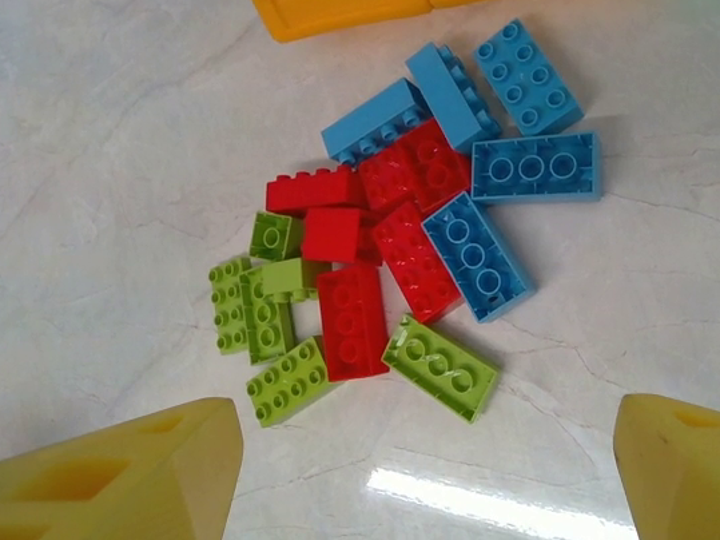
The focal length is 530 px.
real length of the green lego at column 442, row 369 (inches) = 2.5
